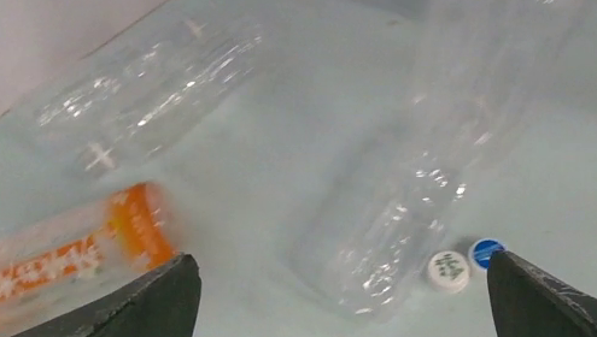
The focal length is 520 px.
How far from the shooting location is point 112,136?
481mm

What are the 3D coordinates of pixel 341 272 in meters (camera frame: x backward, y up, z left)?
(-0.390, -0.080, -0.034)

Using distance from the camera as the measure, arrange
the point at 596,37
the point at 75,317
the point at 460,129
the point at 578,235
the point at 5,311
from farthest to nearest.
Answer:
the point at 596,37
the point at 460,129
the point at 5,311
the point at 578,235
the point at 75,317

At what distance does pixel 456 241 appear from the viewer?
0.38 metres

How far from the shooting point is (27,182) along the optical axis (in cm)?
52.9

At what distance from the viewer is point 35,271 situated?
389 millimetres

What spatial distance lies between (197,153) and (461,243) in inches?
10.17

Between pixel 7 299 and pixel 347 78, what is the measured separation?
1.132 ft

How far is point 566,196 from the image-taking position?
385 millimetres

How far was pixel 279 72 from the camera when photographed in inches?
21.63

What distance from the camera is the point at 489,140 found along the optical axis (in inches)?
17.16

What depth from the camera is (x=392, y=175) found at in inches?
17.13

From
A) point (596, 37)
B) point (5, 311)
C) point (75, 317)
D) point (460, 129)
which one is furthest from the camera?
point (596, 37)

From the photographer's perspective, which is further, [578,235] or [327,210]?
[327,210]

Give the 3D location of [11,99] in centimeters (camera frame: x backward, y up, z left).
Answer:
(-62.3, 7.7, 32.3)

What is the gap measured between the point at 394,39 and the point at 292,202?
221 millimetres

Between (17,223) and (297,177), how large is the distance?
0.863ft

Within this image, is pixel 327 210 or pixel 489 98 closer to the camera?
pixel 327 210

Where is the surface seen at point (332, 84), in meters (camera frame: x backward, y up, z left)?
(-0.521, 0.083, -0.035)

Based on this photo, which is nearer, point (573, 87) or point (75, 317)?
point (75, 317)

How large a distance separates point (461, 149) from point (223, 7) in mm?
356

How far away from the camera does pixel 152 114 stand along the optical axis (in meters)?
0.50

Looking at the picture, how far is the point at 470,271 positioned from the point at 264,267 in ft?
0.52
